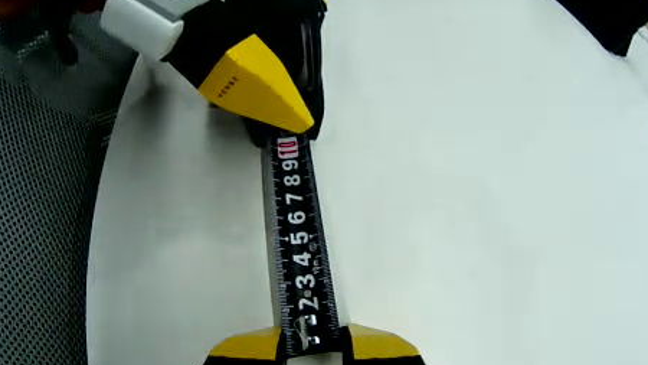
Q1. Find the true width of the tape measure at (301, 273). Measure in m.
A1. Probably around 0.022 meters.

